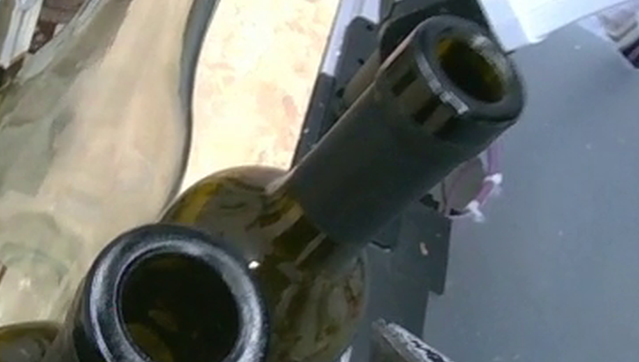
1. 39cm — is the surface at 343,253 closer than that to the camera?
yep
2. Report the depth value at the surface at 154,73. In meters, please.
0.224
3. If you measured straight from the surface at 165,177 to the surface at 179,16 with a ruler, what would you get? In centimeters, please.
7.2
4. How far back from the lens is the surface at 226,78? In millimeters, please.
538
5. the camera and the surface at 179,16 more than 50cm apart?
nope
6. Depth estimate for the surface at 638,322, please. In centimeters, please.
60.3
